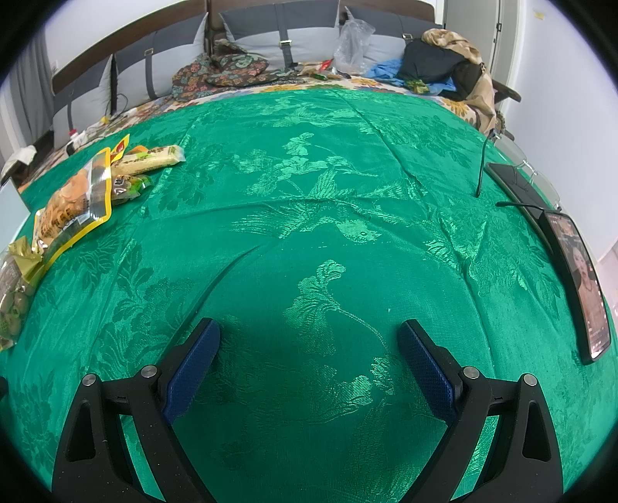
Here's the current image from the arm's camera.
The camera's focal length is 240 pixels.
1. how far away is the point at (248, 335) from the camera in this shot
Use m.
0.116m.
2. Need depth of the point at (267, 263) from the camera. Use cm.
14.3cm.
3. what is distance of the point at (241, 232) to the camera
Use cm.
15.9cm.
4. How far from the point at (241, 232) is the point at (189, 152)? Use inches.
6.5in.
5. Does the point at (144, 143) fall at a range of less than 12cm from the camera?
No.
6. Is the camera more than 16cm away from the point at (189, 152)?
Yes.
